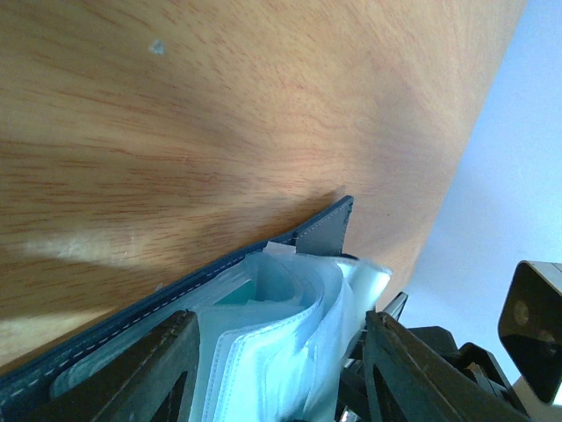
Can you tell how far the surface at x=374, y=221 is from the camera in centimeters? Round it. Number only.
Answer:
27
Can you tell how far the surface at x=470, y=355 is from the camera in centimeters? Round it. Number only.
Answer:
18
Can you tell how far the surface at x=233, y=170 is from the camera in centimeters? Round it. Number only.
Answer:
10
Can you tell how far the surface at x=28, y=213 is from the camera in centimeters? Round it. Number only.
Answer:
6
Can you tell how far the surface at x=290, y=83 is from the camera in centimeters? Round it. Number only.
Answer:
11
